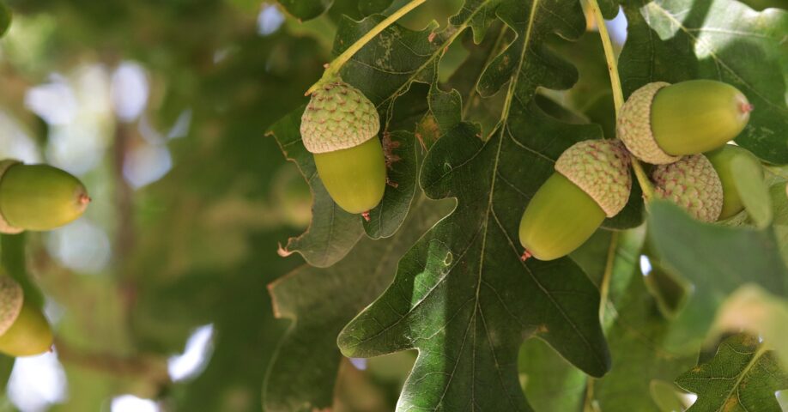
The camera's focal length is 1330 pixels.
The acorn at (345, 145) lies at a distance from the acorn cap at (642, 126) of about 0.059 meters.
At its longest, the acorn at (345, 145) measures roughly 0.028 meters.
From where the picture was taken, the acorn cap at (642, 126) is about 0.261 meters away.
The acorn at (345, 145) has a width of 0.013 meters.
